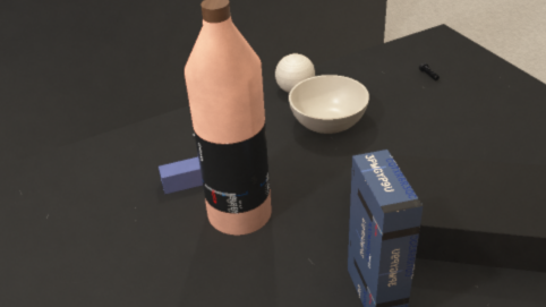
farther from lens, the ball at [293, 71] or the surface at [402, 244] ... The ball at [293, 71].
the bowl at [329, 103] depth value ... 100.7 centimetres.
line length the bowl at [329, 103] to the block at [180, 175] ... 29.1 centimetres.
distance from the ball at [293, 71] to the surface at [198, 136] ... 33.4 centimetres.
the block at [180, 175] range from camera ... 85.7 centimetres.
